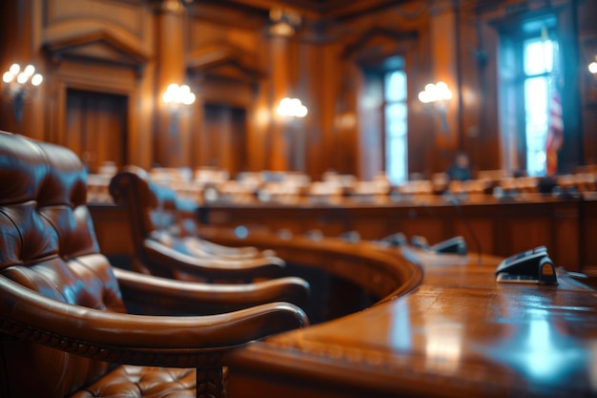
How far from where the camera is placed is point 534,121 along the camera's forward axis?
8492 millimetres

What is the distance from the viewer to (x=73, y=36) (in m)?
7.90

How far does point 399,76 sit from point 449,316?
9.83 metres

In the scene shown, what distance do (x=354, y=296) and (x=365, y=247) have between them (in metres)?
1.01

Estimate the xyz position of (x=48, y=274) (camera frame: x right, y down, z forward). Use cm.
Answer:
(-58, 18, 122)

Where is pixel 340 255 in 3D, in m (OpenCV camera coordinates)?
(0.22, 0.30, 2.77)

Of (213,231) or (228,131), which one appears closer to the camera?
(213,231)

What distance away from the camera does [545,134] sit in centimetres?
838

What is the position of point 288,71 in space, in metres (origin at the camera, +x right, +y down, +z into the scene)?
(-0.19, -2.45, 10.05)

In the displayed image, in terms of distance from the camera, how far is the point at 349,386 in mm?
490

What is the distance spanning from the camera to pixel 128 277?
5.14 feet

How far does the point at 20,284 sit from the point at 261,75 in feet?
30.2

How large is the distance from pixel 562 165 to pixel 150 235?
7139mm

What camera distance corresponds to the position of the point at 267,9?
9883mm

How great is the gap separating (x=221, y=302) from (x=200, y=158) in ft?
26.2

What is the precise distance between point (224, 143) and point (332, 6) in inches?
138

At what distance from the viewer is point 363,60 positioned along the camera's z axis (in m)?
10.1

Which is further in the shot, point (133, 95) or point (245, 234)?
point (133, 95)

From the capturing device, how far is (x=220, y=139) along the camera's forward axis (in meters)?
9.81

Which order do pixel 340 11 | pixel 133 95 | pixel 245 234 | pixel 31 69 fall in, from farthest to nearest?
1. pixel 340 11
2. pixel 133 95
3. pixel 31 69
4. pixel 245 234

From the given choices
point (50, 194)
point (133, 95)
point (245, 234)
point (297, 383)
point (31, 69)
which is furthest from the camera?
point (133, 95)

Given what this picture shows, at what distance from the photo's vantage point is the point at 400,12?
9625mm

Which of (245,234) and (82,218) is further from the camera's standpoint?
(245,234)
